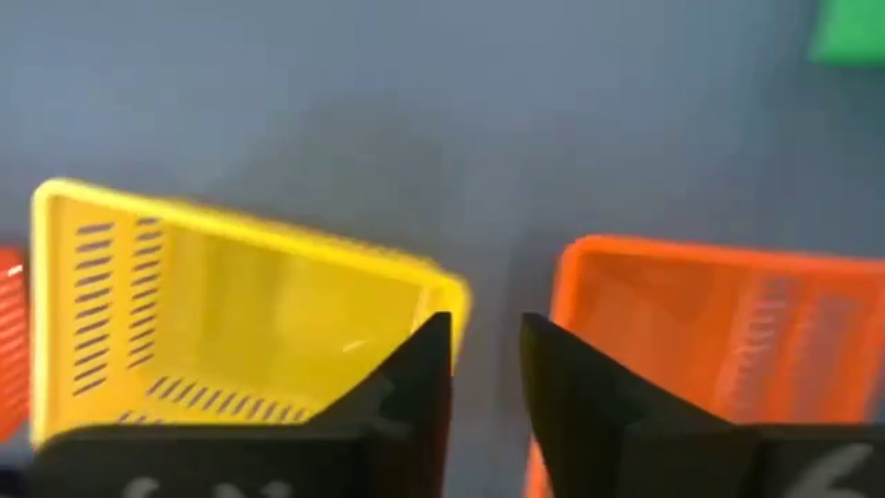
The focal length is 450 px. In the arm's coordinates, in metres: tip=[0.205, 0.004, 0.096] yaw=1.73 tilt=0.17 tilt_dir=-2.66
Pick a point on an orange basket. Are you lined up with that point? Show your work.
Orange basket: pixel (744, 327)
Spot straight below the gripper: (480, 251)
Offset right in the picture ≈ 0.132 m
Offset up in the picture ≈ -0.037 m
Picture right, in the arm's axes = (cos(yaw), sin(yaw)) = (cos(1.73), sin(1.73)) = (-0.159, 0.987)
Picture up, in the arm's axes = (-sin(yaw), cos(yaw)) = (-0.987, -0.159)
Move = offset right * picture right + offset up * picture up = 0.132 * (-0.159, 0.987) + (-0.037) * (-0.987, -0.159) = (0.016, 0.136) m
Goal = tip + move = (0.205, 0.004) + (0.016, 0.136) = (0.221, 0.140) m
Length of the move = sqrt(0.016^2 + 0.136^2) = 0.137 m
Lined up (within 0.02 m)? 0.137 >= 0.02, so no
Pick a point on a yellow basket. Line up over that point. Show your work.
Yellow basket: pixel (219, 317)
Spot straight below the gripper: (480, 251)
Offset right in the picture ≈ -0.135 m
Offset up in the picture ≈ -0.036 m
Picture right, in the arm's axes = (cos(yaw), sin(yaw)) = (cos(1.73), sin(1.73)) = (-0.159, 0.987)
Picture up, in the arm's axes = (-sin(yaw), cos(yaw)) = (-0.987, -0.159)
Move = offset right * picture right + offset up * picture up = -0.135 * (-0.159, 0.987) + (-0.036) * (-0.987, -0.159) = (0.057, -0.128) m
Goal = tip + move = (0.205, 0.004) + (0.057, -0.128) = (0.262, -0.124) m
Length of the move = sqrt(0.057^2 + (-0.128)^2) = 0.140 m
Lined up to begin with (within 0.02 m)? 0.140 >= 0.02, so no
